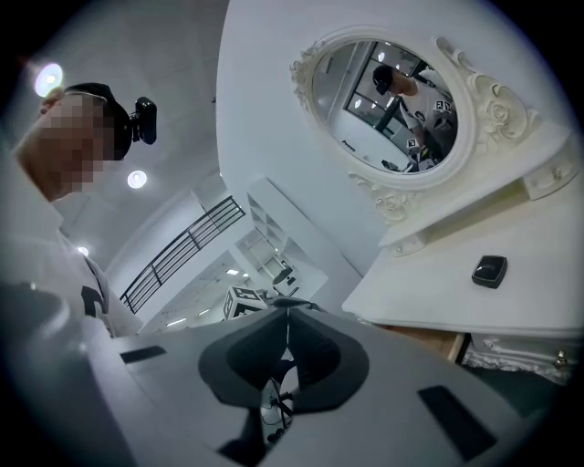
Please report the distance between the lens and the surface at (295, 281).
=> 2.37 meters.
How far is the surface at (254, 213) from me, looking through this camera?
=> 1.72 meters.
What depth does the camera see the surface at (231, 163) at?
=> 1.98 meters.
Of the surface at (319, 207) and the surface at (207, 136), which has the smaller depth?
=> The surface at (319, 207).
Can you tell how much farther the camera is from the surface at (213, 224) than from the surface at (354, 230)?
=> 2.50 meters.
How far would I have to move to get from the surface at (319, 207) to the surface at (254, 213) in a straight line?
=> 0.98 meters.
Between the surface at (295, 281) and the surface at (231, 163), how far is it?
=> 2.28 meters.
